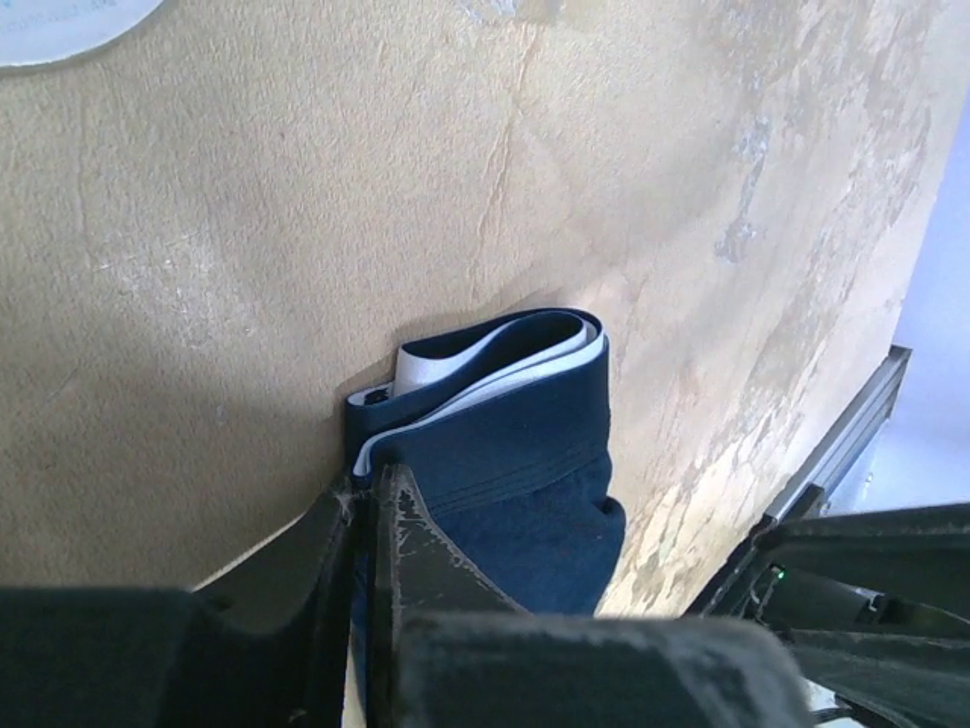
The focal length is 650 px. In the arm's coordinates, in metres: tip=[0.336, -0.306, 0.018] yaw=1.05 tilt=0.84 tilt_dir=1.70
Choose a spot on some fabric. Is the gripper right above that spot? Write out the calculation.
Fabric: at (485, 416)
Going straight down, the gripper lands at: (354, 465)
Gap right in the picture ~ 0.028 m
Gap up in the picture ~ 0.010 m
Picture right, in the arm's axes = (cos(yaw), sin(yaw)) = (cos(1.05), sin(1.05)) = (0.498, 0.867)
Picture up, in the arm's axes = (-sin(yaw), cos(yaw)) = (-0.867, 0.498)
Move = gap right * picture right + gap up * picture up = 0.028 * (0.498, 0.867) + 0.010 * (-0.867, 0.498) = (0.005, 0.029) m
Target = tip + move = (0.336, -0.306) + (0.005, 0.029) = (0.341, -0.277) m
Distance to move = sqrt(0.005**2 + 0.029**2) = 0.029 m
Lined up (within 0.02 m)? 0.029 >= 0.02, so no
